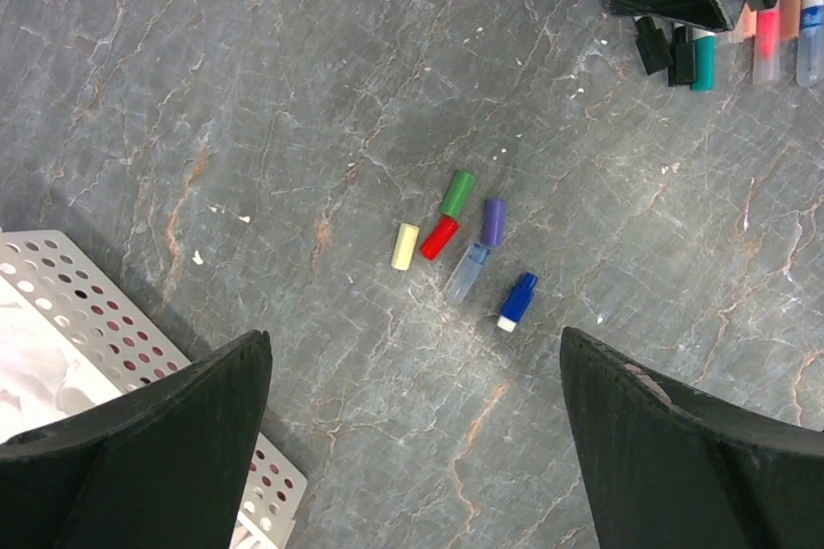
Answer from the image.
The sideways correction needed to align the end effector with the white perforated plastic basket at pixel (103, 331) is 203 millimeters left.
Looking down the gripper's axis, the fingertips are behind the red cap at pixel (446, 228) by 153 millimeters.
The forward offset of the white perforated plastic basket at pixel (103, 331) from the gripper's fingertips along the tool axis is 96 millimeters.
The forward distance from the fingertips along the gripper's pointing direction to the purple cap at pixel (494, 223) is 152 millimeters.
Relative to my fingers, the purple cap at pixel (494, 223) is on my right.
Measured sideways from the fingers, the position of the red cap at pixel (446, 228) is 21 millimeters right.
